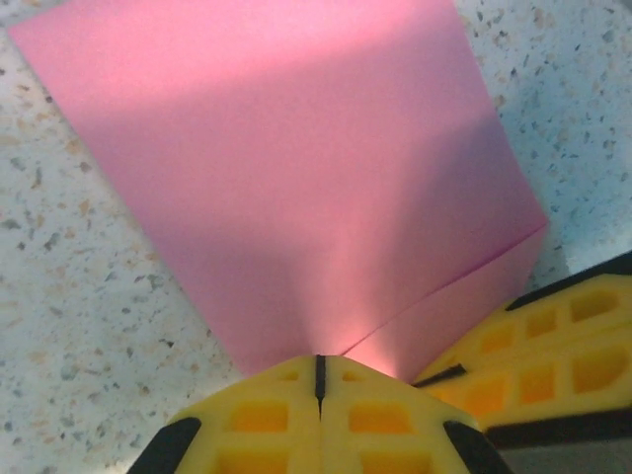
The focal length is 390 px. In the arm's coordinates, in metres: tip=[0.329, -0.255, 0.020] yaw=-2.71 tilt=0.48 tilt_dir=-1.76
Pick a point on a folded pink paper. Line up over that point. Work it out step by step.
Folded pink paper: pixel (296, 168)
Going straight down, the gripper lands at: (312, 363)
Error right in the image ≈ -0.004 m
Error up in the image ≈ 0.051 m
Image right, in the arm's axes = (cos(yaw), sin(yaw)) = (cos(-2.71), sin(-2.71)) = (-0.908, -0.418)
Image up, in the arm's axes = (-sin(yaw), cos(yaw)) = (0.418, -0.908)
Move = error right × image right + error up × image up = -0.004 × (-0.908, -0.418) + 0.051 × (0.418, -0.908) = (0.025, -0.045) m
Goal = tip + move = (0.329, -0.255) + (0.025, -0.045) = (0.354, -0.300) m
Distance to move = √(0.025² + (-0.045)²) = 0.051 m
Lined up before the move (within 0.02 m)? 0.051 ≥ 0.02, so no
